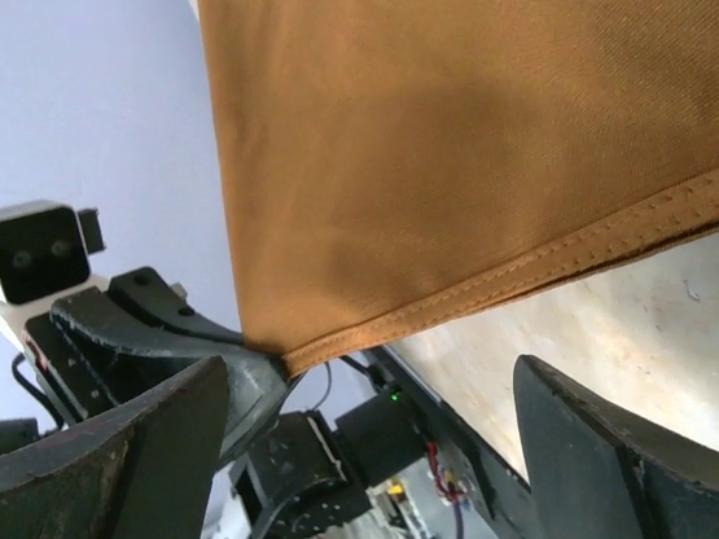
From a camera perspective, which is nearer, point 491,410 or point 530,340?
point 530,340

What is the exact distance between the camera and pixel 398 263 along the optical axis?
164 millimetres

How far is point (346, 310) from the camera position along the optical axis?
0.578 feet

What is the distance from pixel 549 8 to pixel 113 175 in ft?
1.867

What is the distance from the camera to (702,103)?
0.092 m

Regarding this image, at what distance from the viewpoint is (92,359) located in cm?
24.2

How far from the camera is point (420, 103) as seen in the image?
15.8 cm

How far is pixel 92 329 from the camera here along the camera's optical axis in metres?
0.238

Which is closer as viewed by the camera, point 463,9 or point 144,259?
point 463,9

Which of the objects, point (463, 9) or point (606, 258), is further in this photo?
point (463, 9)

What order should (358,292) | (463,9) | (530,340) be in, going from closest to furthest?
(463,9) → (358,292) → (530,340)

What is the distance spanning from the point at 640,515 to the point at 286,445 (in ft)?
1.174

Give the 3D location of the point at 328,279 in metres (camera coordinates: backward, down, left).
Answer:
(-0.182, 0.003, 0.010)

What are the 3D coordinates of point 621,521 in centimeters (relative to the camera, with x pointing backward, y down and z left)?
(-8.1, 3.8, -4.0)

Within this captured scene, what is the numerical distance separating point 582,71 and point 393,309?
0.081 metres

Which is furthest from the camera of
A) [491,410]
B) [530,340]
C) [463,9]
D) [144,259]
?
[144,259]

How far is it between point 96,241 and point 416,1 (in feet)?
0.713

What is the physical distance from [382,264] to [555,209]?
5.7 cm

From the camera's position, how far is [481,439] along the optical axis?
1.157 feet

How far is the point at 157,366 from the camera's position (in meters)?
0.235

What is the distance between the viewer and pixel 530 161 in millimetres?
131

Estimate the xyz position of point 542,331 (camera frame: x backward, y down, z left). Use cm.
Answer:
(-19.8, 2.2, -6.6)

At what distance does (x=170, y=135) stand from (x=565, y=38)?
55.6 cm
